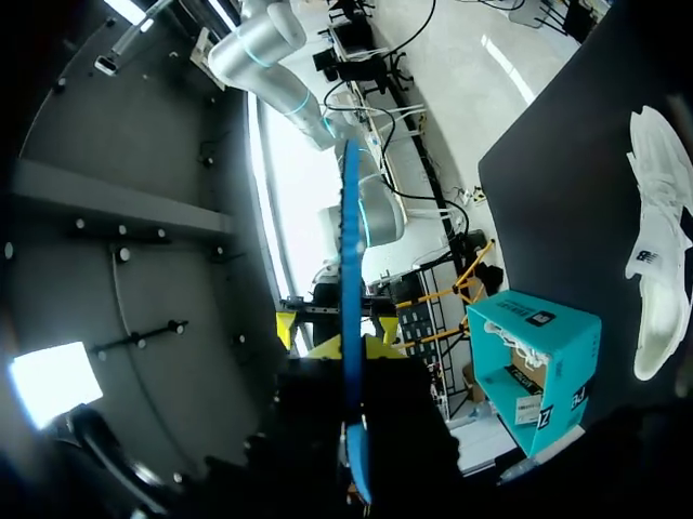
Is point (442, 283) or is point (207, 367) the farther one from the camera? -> point (442, 283)
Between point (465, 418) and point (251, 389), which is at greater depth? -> point (251, 389)
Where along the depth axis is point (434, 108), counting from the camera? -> 2.1 m
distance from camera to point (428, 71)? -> 1.8 m
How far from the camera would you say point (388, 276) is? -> 3.1 m
